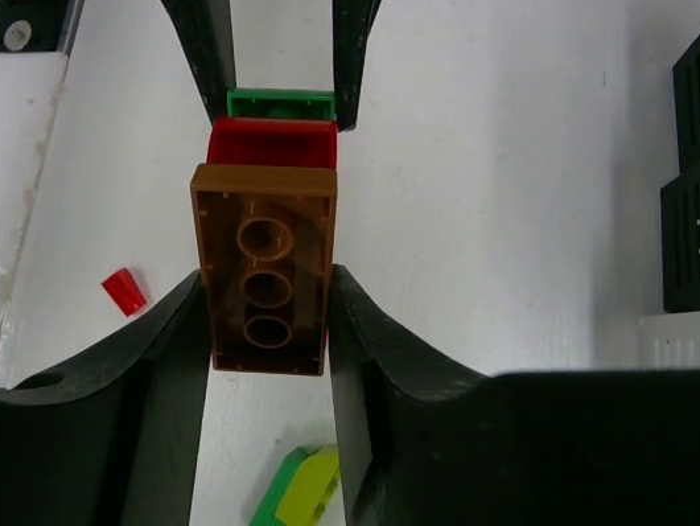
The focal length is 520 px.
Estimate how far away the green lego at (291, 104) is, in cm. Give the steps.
Actual span: about 3.1 cm
Edges: (227, 101), (334, 106)
Span in pixels = sqrt((334 - 227)^2 + (106 - 101)^2) = 107 px
Depth = focal length * actual span / span in pixels = 520 * 3.1 / 107 = 15.1 cm
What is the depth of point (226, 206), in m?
0.117
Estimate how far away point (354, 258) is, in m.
0.354
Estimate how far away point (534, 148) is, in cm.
33.9
